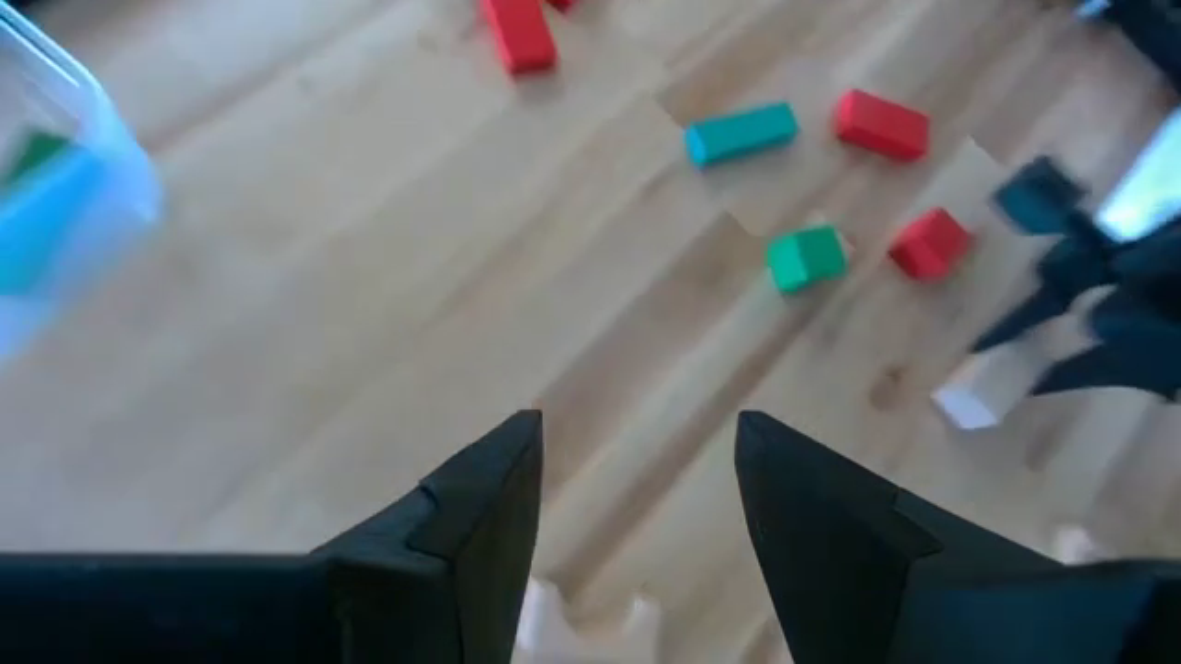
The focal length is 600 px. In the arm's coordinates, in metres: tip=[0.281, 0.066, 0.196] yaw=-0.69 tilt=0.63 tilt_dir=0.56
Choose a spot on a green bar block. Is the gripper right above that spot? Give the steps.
Green bar block: pixel (727, 137)
Going straight down, the gripper lands at: (524, 474)
Gap right in the image ≈ 0.118 m
Gap up in the image ≈ 0.201 m
Image right, in the arm's axes = (cos(yaw), sin(yaw)) = (cos(-0.69), sin(-0.69)) = (0.771, -0.637)
Image up, in the arm's axes = (-sin(yaw), cos(yaw)) = (0.637, 0.771)
Move = gap right × image right + gap up × image up = 0.118 × (0.771, -0.637) + 0.201 × (0.637, 0.771) = (0.219, 0.080) m
Target = tip + move = (0.281, 0.066) + (0.219, 0.080) = (0.500, 0.146) m
Length of the move = √(0.219² + 0.080²) = 0.233 m
Lined up (within 0.02 m)? 0.233 ≥ 0.02, so no
